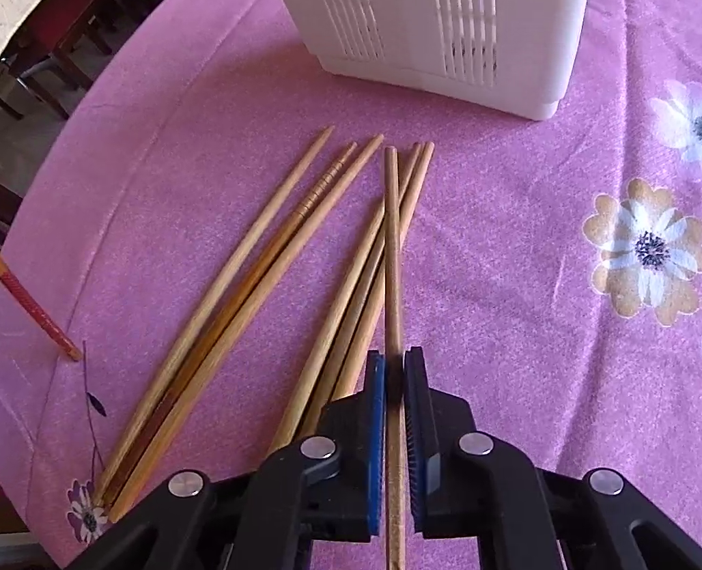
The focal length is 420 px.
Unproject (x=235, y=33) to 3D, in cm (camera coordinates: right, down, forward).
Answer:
(-8.8, -18.0, 25.8)

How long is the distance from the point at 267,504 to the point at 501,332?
0.378 ft

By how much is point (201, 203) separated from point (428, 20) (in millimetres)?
146

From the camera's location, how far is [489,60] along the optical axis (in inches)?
5.89

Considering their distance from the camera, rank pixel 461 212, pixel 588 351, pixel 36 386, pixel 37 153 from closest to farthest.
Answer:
pixel 588 351
pixel 461 212
pixel 36 386
pixel 37 153

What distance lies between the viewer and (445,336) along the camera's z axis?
6.30 inches

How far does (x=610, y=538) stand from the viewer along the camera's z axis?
0.051m

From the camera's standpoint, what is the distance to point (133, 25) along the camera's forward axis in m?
1.668

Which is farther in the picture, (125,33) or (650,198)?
(125,33)

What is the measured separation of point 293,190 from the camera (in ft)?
0.654

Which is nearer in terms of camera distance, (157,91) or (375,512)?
(375,512)

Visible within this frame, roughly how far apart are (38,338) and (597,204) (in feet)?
1.099

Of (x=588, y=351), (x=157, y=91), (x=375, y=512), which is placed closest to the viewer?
(x=375, y=512)

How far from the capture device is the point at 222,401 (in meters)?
0.178

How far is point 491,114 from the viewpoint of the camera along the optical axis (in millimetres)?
183

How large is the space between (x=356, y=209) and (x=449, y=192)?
4.2cm

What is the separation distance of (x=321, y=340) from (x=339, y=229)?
0.050 m

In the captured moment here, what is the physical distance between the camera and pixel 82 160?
265 millimetres

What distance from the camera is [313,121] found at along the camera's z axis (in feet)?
0.686

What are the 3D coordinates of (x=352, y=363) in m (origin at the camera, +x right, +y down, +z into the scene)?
(0.000, 0.031, 0.164)

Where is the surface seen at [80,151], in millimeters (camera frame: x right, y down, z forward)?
(-216, -101, 270)

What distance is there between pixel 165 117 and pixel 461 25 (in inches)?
7.92

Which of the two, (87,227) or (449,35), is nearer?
(449,35)
